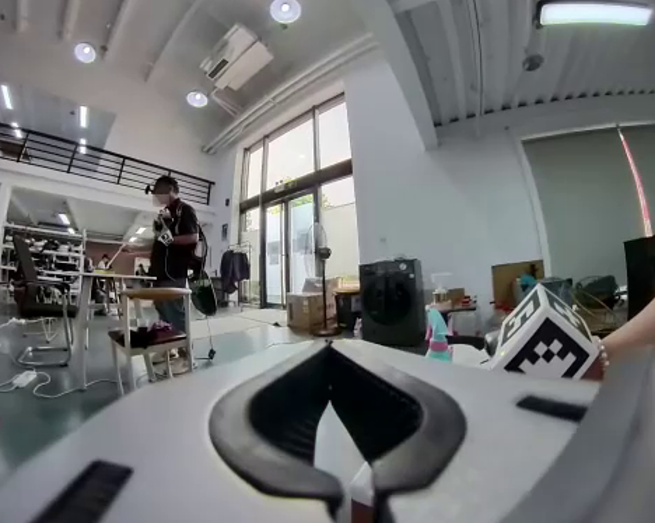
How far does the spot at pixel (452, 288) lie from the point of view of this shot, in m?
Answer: approximately 2.451m
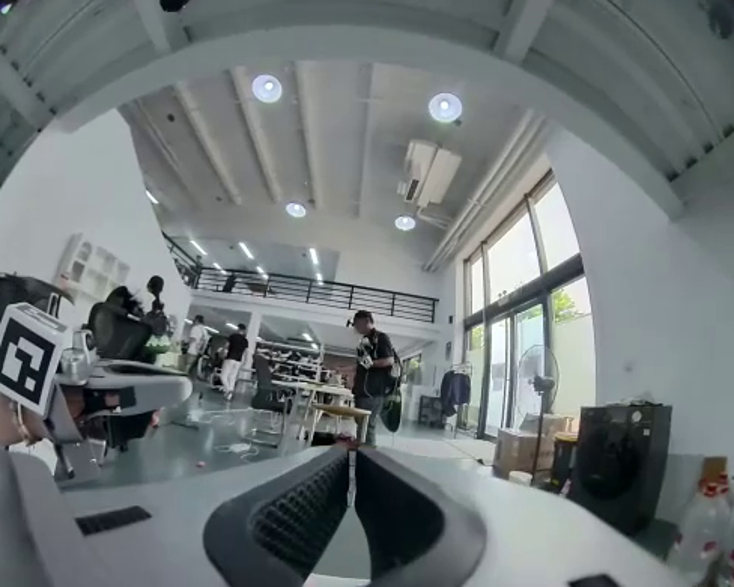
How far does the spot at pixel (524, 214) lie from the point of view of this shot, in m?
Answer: approximately 4.145m
